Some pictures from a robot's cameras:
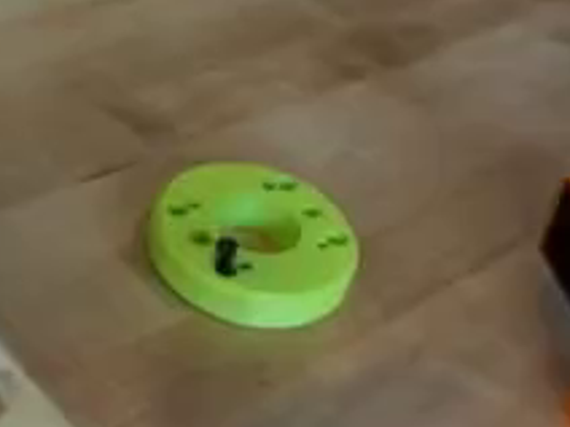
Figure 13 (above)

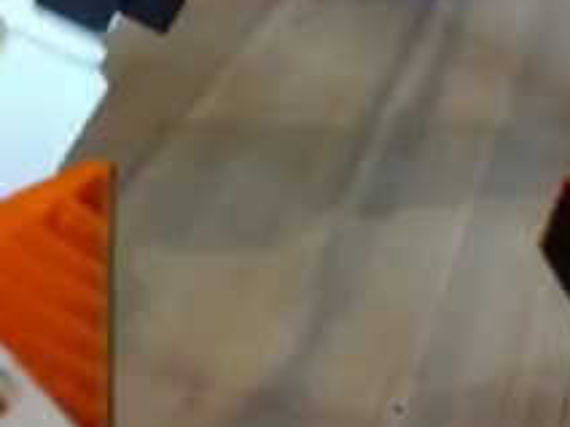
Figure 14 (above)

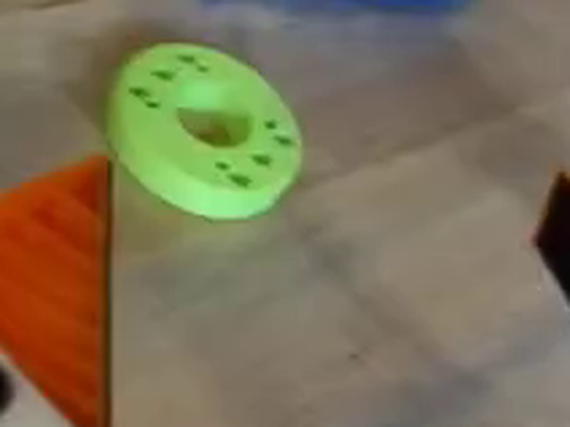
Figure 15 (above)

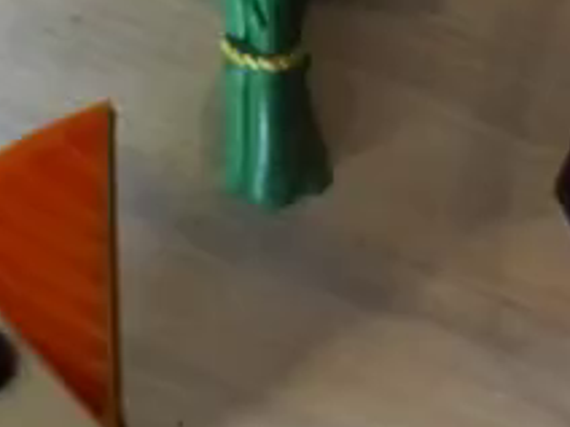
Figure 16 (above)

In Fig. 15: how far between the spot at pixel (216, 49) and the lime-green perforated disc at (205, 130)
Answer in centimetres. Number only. 6.4
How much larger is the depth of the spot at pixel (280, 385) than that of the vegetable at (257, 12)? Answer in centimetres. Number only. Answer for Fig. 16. 7.1
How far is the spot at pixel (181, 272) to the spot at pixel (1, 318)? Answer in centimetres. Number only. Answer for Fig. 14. 30.1
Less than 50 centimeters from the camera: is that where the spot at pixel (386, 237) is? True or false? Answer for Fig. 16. True.
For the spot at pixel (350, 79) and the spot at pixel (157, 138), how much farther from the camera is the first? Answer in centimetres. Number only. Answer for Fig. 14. 7.7
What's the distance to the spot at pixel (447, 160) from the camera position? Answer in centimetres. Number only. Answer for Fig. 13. 54.7
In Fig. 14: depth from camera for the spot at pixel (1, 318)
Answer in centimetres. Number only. 11.9
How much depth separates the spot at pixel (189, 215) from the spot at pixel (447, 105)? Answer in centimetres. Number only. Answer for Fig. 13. 16.8
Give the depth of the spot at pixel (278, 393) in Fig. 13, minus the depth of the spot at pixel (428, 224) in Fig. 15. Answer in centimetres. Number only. -10.9
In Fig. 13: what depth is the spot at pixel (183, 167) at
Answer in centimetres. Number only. 48.2
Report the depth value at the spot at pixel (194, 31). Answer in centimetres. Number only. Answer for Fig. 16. 25.7
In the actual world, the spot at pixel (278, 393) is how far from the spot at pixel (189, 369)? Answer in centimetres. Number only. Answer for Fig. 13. 3.5
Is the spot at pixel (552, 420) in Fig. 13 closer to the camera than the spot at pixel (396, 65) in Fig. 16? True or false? False.
